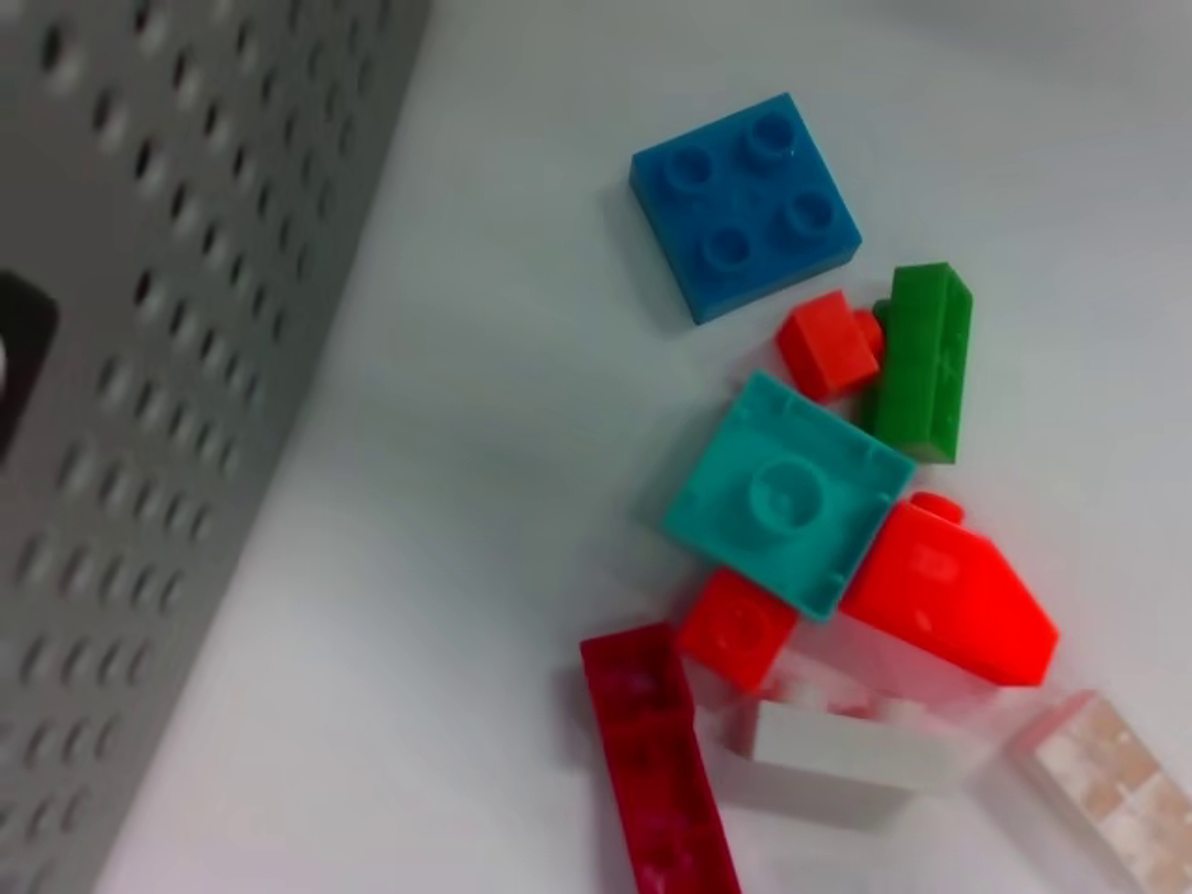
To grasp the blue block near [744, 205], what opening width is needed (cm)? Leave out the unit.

3.2

